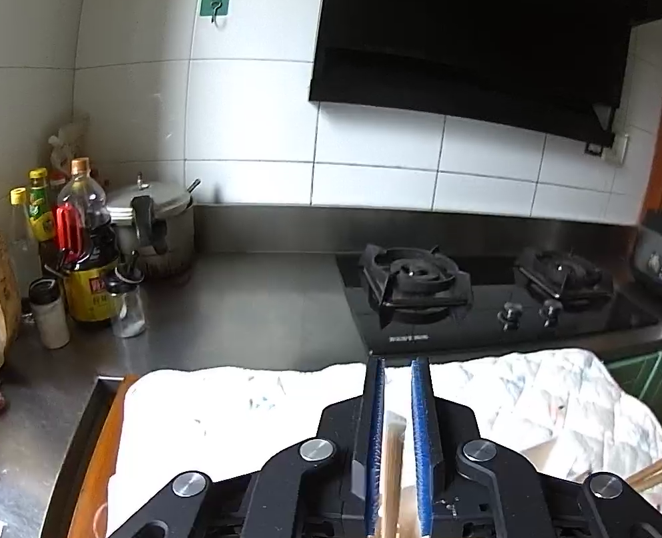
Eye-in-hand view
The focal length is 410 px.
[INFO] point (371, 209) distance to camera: 104.8 cm
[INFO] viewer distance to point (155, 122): 90.9 cm
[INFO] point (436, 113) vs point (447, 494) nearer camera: Point (447, 494)
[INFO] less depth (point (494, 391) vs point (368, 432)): Point (368, 432)
